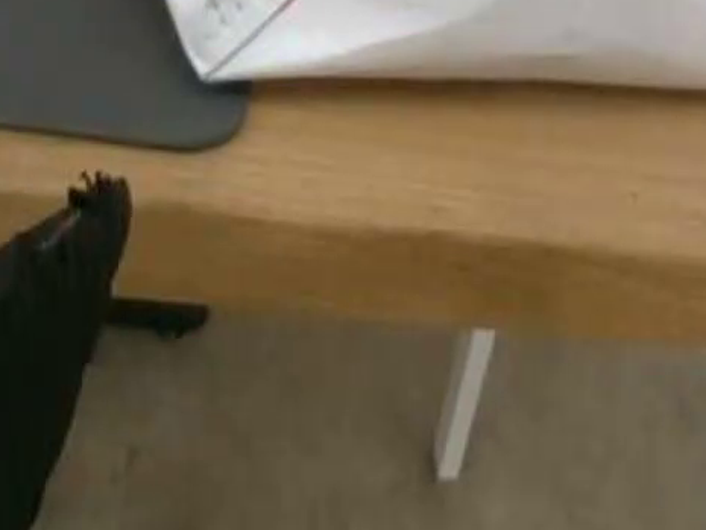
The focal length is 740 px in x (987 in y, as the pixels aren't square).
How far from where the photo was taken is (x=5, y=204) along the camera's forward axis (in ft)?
0.55

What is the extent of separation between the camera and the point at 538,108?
0.22 meters

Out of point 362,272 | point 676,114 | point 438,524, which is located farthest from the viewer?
point 438,524

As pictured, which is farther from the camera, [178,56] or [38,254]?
[178,56]

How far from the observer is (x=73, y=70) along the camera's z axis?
0.20 m

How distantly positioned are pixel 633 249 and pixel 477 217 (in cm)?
4.0

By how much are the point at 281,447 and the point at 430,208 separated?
0.98m

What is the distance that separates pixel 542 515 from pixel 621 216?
1000 mm

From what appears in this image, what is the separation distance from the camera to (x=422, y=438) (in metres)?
1.18

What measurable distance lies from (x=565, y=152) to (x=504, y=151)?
1.8 cm

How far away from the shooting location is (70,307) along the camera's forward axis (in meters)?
0.11

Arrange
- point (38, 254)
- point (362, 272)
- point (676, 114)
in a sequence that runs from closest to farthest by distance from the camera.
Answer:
point (38, 254)
point (362, 272)
point (676, 114)

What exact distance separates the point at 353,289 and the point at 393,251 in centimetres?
1.2

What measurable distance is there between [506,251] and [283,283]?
0.05 m

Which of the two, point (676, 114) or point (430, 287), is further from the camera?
point (676, 114)

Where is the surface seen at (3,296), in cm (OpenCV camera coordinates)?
(-4.2, 0.3, 9.1)

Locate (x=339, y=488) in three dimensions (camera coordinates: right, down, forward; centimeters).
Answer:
(-1.9, 24.3, 109.9)

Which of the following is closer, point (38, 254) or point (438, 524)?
point (38, 254)

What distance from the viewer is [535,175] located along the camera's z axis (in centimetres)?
19.8

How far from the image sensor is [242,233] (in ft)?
0.57

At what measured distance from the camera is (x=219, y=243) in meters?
0.17

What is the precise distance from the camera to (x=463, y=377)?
106.7 centimetres

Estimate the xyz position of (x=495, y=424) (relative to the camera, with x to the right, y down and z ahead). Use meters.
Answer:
(0.235, 0.194, 1.220)
